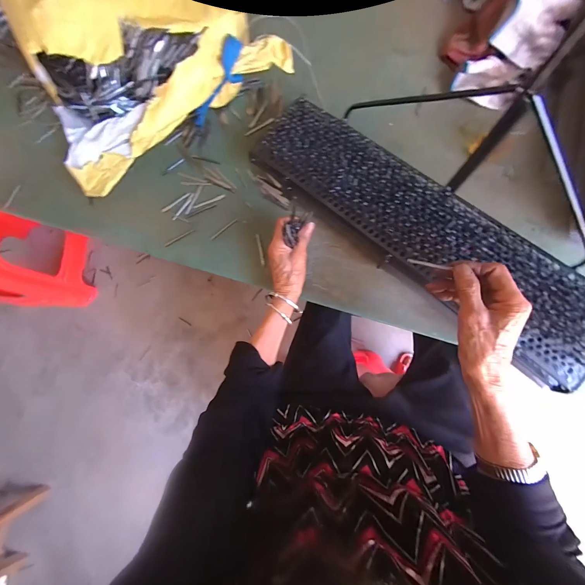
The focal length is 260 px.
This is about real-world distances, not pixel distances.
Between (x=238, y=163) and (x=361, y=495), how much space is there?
1.867ft

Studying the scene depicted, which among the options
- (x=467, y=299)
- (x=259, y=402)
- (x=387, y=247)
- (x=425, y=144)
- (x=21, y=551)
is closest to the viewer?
(x=467, y=299)

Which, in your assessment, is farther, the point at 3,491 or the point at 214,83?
the point at 3,491

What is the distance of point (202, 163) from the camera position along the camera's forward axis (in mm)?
544

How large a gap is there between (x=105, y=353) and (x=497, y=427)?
1290mm

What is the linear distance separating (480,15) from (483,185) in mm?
334

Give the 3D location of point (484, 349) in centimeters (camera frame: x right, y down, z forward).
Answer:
(20.3, 6.0, 27.8)

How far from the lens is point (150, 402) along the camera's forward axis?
108.8cm

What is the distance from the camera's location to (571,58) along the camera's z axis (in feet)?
1.640

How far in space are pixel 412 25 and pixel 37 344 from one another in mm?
1701

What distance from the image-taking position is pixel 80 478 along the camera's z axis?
42.13 inches

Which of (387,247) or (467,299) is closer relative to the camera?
(467,299)

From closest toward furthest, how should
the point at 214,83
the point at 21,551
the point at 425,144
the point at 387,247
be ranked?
the point at 387,247, the point at 214,83, the point at 425,144, the point at 21,551

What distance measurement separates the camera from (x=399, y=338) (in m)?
0.992

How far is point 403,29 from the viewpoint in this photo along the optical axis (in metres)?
0.576

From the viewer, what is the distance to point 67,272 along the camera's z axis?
105.9 cm

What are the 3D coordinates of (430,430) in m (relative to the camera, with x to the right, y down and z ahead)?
(0.251, 0.250, 0.479)

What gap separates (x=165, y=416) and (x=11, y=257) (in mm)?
961

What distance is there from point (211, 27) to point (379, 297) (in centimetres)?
53.8

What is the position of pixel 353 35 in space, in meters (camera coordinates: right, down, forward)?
(0.138, -0.582, 0.596)

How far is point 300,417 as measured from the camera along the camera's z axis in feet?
1.473

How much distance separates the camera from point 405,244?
394mm

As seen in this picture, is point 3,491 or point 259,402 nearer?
point 259,402
